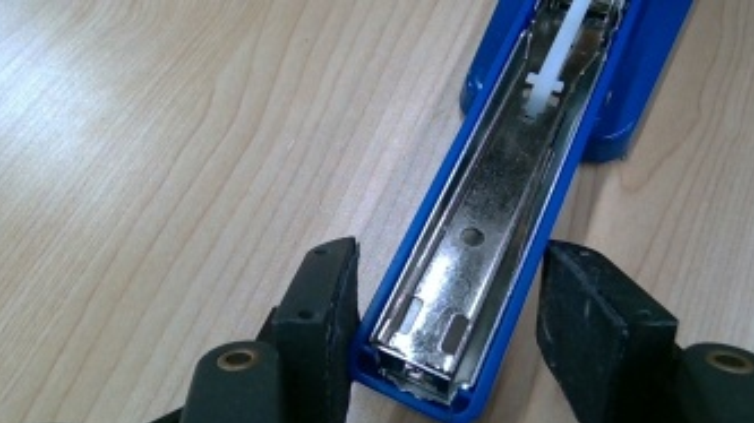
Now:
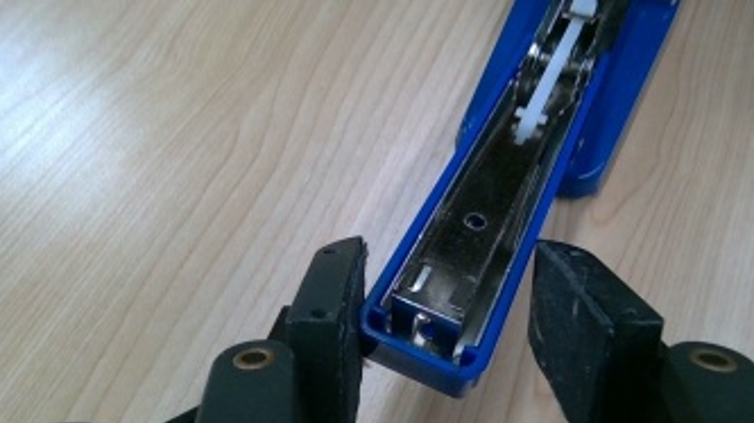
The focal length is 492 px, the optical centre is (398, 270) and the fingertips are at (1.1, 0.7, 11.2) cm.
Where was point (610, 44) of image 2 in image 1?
out of view
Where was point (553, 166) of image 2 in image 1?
[572, 140]
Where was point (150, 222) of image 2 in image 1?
[114, 198]
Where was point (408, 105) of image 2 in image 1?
[407, 56]
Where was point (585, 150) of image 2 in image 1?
[613, 105]
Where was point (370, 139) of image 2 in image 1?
[363, 96]
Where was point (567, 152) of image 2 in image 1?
[591, 113]
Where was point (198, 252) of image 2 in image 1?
[168, 231]
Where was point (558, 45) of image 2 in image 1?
out of view
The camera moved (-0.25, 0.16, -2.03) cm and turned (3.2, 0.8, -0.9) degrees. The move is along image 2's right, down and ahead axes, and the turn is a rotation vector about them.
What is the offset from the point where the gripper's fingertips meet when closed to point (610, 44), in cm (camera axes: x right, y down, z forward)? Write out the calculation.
Same point in image 1: out of view, so can't triangulate
Estimated depth ≈ 14.0 cm
Right of the camera = (x - centre x) × depth / focal length = (610 - 398) × 14.0 / 492 = 6.0 cm
Down from the camera = (y - centre y) × depth / focal length = (44 - 270) × 14.0 / 492 = -6.4 cm
Offset = (right, down, depth) - fingertips = (6.0, -6.4, 14.0) - (1.1, 0.7, 11.2) = (4.9, -7.1, 2.8) cm
Between the fingers? no
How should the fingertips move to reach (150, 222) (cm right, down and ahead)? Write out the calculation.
Same point in image 1: (114, 198)
Lens distortion: small
With the camera's turn undone = (114, 198) rotated by (-3.2, -0.8, 0.9) degrees = (108, 221)
Disparity in x = 108 - 150 = -42 px
Pixels from centre = 108 - 398 = -290 px
Depth = (focal length × move right - pixels from centre × move ahead) / disparity = (492 × (-0.25) - (-290) × (-2.03)) / (-42) = (-123 - 588.7) / (-42) = -711.7 / (-42) = 16.9 cm
Right of the camera = (x - centre x) × depth / focal length = (150 - 398) × 16.9 / 492 = -8.5 cm
Down from the camera = (y - centre y) × depth / focal length = (222 - 270) × 16.9 / 492 = -1.6 cm
Offset = (right, down, depth) - fingertips = (-8.5, -1.6, 16.9) - (1.1, 0.7, 11.2) = (-9.6, -2.3, 5.7) cm
Between the fingers? no
